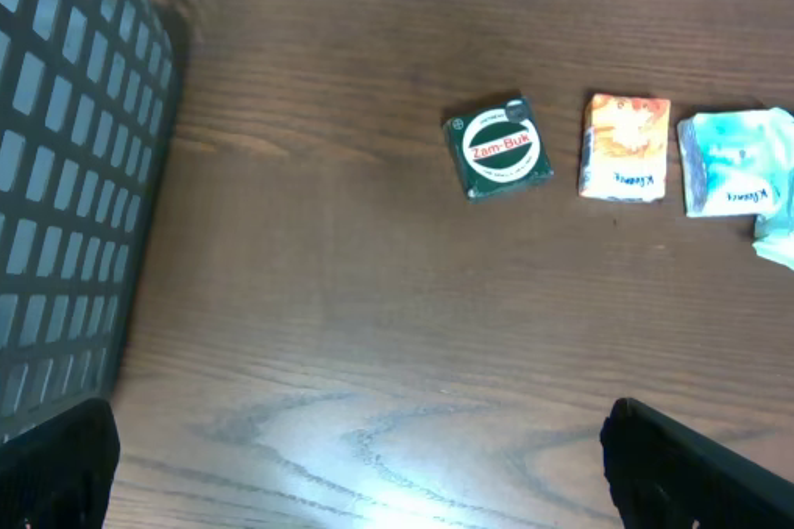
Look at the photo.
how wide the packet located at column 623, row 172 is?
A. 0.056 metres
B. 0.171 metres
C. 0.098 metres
A.

